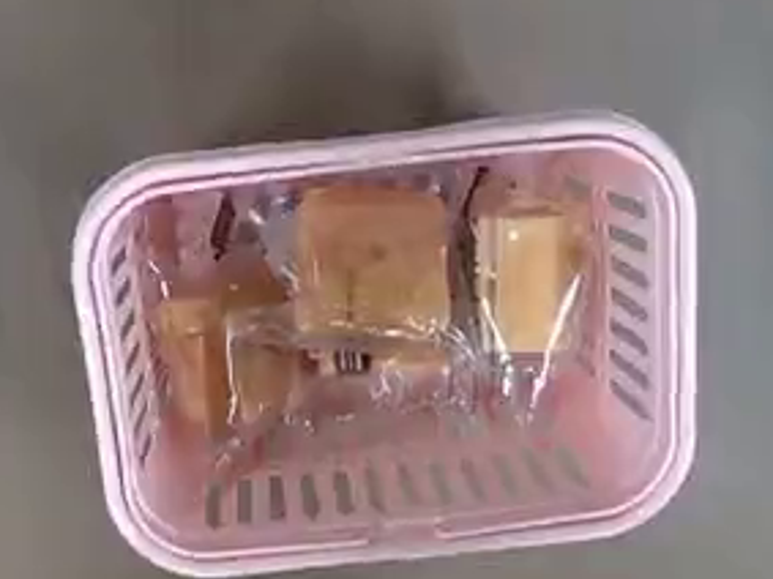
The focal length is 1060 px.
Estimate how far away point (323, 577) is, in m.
0.666
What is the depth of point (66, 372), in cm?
63.8
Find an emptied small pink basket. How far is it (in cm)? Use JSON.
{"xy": [471, 482], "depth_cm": 53.4}
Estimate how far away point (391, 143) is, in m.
0.453
